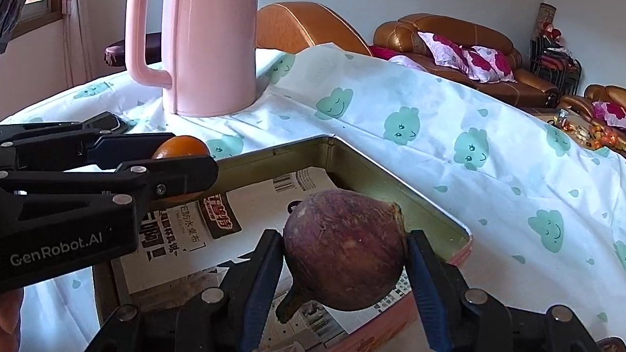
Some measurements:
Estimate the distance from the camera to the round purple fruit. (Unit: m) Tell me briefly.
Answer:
Approximately 0.097 m.
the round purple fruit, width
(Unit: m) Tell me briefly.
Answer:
Around 0.044 m across.
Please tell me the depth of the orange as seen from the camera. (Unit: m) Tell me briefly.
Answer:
Estimated at 0.144 m.
